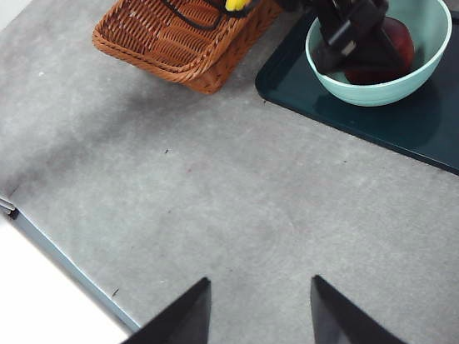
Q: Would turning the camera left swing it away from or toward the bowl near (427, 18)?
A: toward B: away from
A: B
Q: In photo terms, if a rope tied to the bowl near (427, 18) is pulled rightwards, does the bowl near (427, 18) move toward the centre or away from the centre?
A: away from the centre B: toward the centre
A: A
